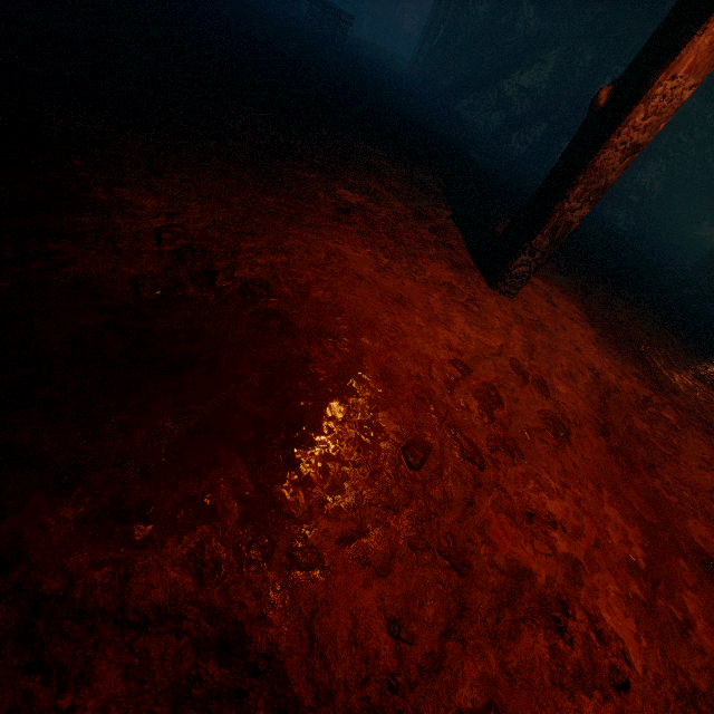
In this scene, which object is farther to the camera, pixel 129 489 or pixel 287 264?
pixel 287 264

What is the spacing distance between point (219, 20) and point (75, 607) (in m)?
8.31

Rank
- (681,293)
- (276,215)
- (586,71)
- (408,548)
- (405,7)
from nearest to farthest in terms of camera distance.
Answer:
(408,548) → (276,215) → (681,293) → (586,71) → (405,7)

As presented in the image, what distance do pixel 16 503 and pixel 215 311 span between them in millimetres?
875

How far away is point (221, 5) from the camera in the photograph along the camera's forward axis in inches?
280

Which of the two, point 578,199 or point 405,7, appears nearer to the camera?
point 578,199

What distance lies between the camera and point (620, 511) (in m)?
1.79

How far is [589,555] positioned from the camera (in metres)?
1.51

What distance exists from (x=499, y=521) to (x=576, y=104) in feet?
35.3

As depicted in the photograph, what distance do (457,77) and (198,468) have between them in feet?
43.7

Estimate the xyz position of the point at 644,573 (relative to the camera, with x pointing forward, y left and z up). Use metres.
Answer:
(1.57, -1.26, -0.95)

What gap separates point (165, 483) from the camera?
41.8 inches

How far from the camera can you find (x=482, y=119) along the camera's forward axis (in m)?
9.26

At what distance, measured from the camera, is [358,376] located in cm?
156

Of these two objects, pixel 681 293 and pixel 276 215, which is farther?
pixel 681 293

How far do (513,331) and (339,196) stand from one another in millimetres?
1842

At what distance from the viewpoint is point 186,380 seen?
1.29m

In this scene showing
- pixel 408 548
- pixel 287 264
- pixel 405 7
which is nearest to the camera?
pixel 408 548

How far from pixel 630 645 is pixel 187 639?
5.01 feet

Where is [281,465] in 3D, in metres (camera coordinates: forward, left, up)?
(1.20, 0.25, -0.37)

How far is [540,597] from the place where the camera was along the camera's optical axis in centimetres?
130

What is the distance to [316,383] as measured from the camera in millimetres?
1460

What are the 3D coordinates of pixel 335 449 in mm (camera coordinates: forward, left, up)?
(1334, 81, -344)
